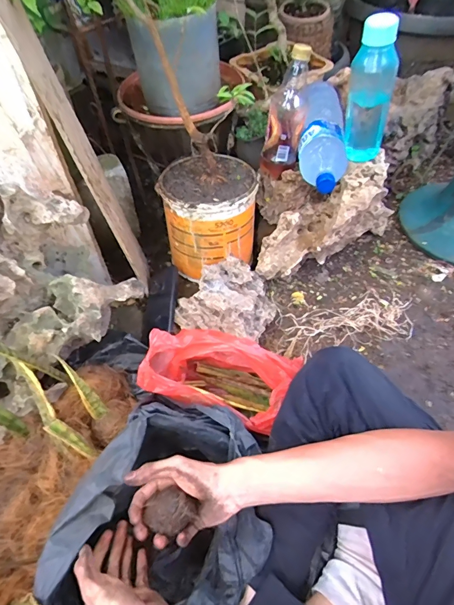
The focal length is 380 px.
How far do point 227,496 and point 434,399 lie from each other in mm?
450

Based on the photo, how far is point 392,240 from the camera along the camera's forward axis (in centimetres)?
90.8

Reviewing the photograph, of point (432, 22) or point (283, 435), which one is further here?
point (432, 22)

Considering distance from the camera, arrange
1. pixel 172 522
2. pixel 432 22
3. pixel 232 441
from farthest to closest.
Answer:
1. pixel 432 22
2. pixel 232 441
3. pixel 172 522

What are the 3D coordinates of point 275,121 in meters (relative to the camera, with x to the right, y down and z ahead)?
(0.086, -0.325, 0.676)

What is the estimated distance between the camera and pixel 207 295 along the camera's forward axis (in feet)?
2.224

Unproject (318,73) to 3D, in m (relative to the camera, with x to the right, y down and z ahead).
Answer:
(0.201, -0.505, 0.831)

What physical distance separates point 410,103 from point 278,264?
54.5 centimetres

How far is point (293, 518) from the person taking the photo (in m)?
0.488

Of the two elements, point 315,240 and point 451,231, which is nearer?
point 315,240

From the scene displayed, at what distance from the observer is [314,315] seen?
0.770 meters

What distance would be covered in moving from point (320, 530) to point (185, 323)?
383 millimetres

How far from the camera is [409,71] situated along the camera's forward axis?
3.972ft

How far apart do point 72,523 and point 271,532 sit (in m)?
0.240

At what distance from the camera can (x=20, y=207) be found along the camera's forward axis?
0.530 meters

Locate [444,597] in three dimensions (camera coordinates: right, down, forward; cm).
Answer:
(23.3, 31.7, 40.5)

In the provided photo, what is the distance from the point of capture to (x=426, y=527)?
44.6 centimetres

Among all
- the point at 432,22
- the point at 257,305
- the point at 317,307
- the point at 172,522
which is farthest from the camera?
the point at 432,22

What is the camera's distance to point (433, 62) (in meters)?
1.133

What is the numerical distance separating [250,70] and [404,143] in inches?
16.19

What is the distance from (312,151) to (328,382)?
412 mm

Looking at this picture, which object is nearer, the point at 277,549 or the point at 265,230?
the point at 277,549

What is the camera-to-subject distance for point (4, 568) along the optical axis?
1.520 ft
